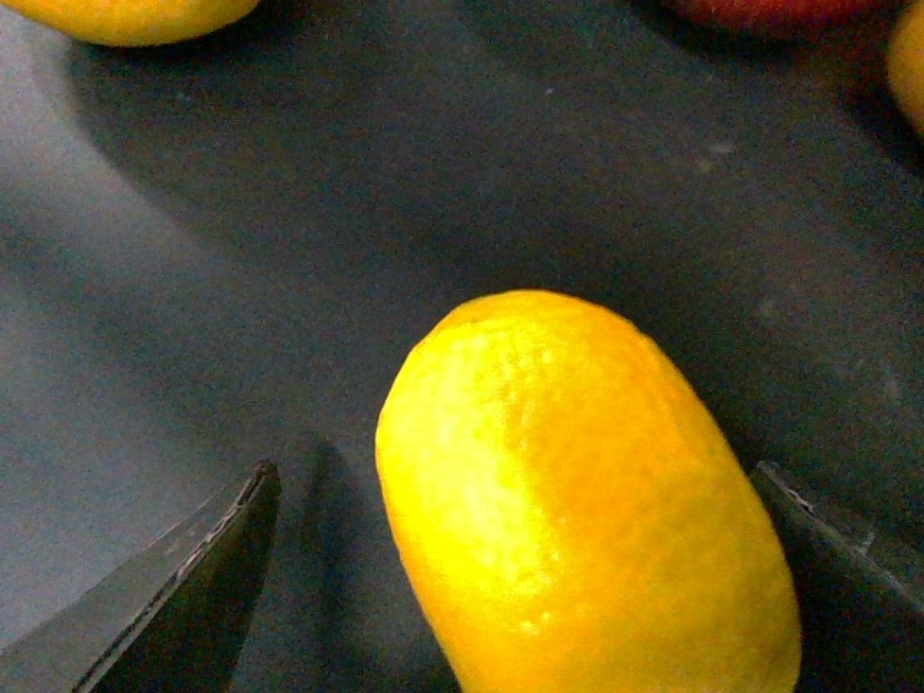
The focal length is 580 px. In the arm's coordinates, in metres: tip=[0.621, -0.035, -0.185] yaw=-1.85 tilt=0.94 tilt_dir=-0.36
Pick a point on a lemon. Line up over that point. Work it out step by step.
Lemon: pixel (578, 493)
Where the gripper would land: (507, 482)
Error right in the image ≈ 0.004 m
Error up in the image ≈ -0.006 m
Image right, in the arm's axes = (cos(yaw), sin(yaw)) = (cos(-1.85), sin(-1.85)) = (-0.276, -0.961)
Image up, in the arm's axes = (-sin(yaw), cos(yaw)) = (0.961, -0.276)
Move = error right × image right + error up × image up = 0.004 × (-0.276, -0.961) + (-0.006) × (0.961, -0.276) = (-0.007, -0.002) m
New position = tip + move = (0.621, -0.035) + (-0.007, -0.002) = (0.614, -0.037) m
Distance to move = √((-0.007)² + (-0.002)²) = 0.007 m
Already lined up (within 0.02 m)? 0.007 < 0.02, so yes
